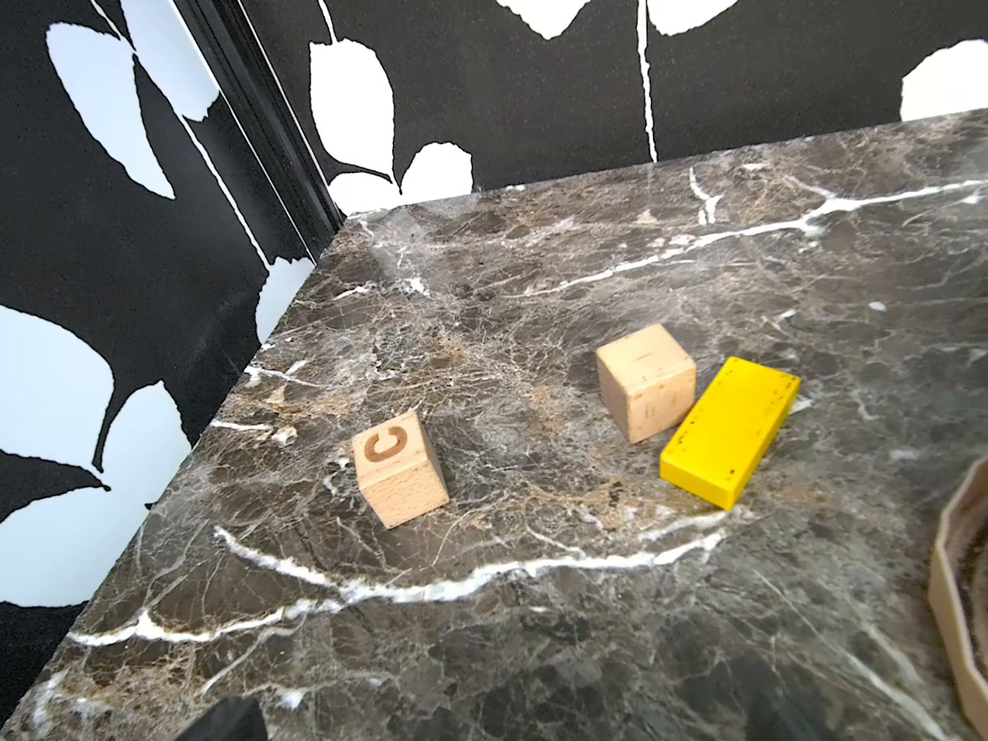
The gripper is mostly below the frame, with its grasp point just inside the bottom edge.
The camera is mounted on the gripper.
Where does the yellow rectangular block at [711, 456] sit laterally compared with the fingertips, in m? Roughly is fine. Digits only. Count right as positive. 0.08
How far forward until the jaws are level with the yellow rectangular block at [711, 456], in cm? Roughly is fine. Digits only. 10
